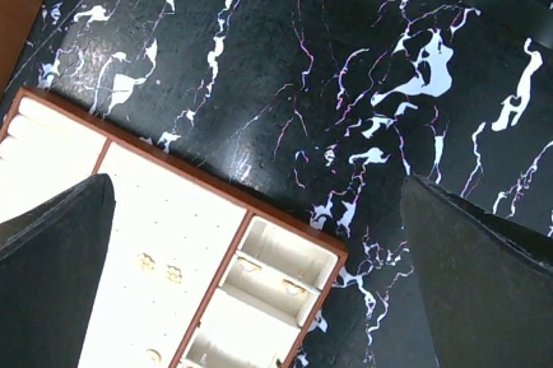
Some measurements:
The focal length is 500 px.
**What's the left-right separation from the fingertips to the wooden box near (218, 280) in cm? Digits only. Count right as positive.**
-2.3

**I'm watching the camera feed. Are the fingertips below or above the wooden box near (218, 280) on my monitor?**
above

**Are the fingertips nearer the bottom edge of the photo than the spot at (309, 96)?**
yes

